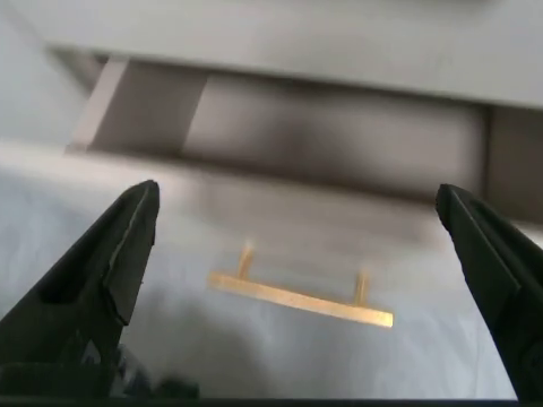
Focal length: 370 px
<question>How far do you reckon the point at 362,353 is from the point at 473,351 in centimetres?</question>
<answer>Best guess: 19.1 cm.</answer>
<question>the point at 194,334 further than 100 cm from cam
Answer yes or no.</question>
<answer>No.</answer>
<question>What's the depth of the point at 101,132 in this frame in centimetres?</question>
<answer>The camera is 28.3 cm from the point at 101,132.</answer>
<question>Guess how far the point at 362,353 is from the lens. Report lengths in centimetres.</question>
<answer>About 65.1 cm.</answer>
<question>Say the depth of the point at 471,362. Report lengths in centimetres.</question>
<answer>The camera is 63.1 cm from the point at 471,362.</answer>
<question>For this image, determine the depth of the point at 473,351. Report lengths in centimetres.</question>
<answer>Maybe 63.6 cm.</answer>
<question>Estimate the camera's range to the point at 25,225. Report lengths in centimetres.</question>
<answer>82.5 cm.</answer>
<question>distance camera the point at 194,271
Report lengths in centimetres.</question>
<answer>Around 72.9 cm.</answer>
